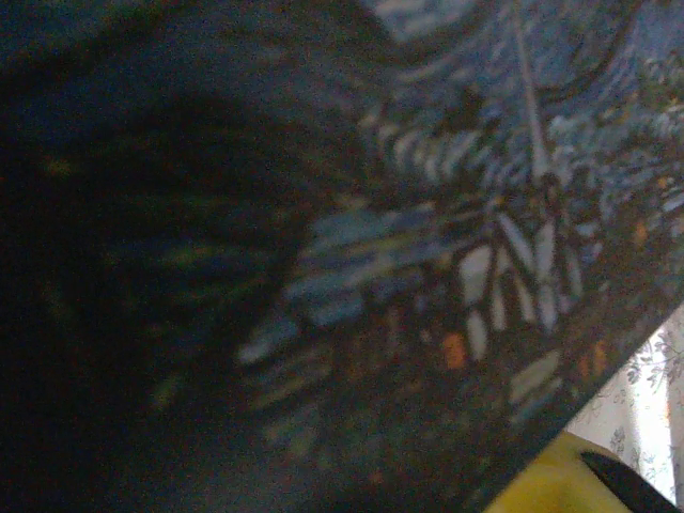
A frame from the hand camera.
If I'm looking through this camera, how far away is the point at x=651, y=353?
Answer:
about 24.9 cm
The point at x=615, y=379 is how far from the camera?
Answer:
about 22.0 cm
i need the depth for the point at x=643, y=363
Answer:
about 24.3 cm
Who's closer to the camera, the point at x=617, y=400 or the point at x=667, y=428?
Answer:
the point at x=617, y=400
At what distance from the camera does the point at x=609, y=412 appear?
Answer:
about 21.6 cm
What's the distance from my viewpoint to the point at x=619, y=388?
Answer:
about 22.3 cm
